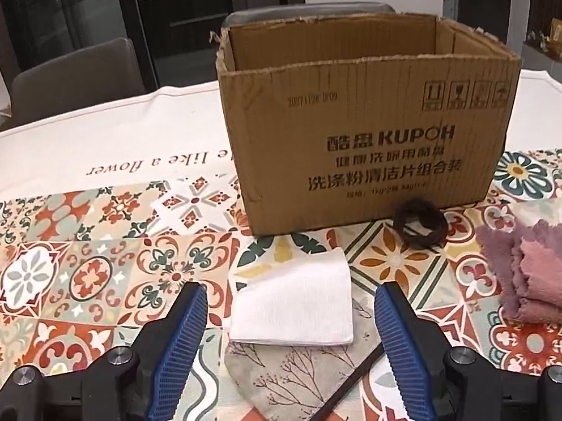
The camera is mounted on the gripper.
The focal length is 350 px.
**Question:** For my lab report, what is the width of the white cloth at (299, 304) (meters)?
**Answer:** 0.075 m

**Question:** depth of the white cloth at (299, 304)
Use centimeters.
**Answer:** 21.6 cm

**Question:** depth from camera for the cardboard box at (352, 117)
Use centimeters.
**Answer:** 23.3 cm

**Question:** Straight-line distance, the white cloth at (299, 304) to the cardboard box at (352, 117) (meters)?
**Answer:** 0.130 m

